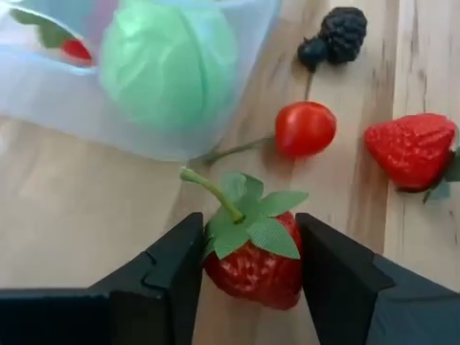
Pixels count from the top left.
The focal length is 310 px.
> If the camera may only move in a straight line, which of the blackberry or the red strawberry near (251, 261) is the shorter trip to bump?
the red strawberry
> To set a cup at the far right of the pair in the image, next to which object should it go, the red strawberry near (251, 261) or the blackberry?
the blackberry
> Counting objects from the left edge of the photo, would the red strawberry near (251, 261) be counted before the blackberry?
yes
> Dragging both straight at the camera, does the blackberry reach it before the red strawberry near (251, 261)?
no
